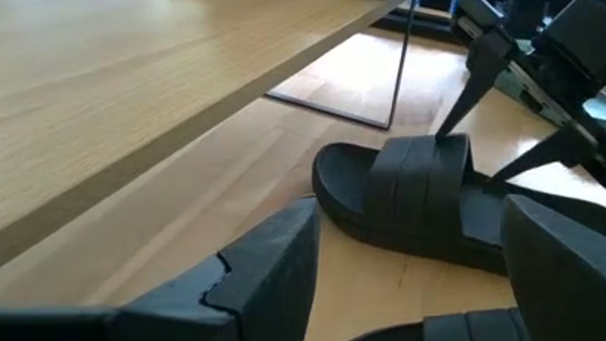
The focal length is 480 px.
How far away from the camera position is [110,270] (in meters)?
0.328

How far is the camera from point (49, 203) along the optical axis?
15.2cm

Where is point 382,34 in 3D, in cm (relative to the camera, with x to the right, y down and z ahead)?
(12.7, -21.6, 74.2)

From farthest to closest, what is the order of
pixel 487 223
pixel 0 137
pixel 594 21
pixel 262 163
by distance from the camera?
pixel 262 163 > pixel 487 223 > pixel 594 21 > pixel 0 137

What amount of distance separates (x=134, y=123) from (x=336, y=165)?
0.730 feet

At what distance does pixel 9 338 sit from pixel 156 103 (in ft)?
0.572

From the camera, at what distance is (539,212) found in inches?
3.50

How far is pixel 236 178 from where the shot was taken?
41.5 cm

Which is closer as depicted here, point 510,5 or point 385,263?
point 385,263

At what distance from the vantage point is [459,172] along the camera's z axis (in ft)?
1.082

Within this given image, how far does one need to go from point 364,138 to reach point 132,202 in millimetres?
216

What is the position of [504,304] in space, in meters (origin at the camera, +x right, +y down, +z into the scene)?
(0.132, 0.088, 0.305)

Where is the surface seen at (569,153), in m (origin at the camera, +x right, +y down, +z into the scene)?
(0.188, -0.011, 0.318)

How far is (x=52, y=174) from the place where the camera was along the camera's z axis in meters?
0.163

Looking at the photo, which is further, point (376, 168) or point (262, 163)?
point (262, 163)

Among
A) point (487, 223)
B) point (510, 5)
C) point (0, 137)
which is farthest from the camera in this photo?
point (510, 5)

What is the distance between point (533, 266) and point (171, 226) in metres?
0.311

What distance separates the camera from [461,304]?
1.000 feet

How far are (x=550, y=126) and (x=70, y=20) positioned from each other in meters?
0.470

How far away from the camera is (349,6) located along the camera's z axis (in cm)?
33.1

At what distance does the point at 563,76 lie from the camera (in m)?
0.324

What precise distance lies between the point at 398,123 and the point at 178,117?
34.6 cm
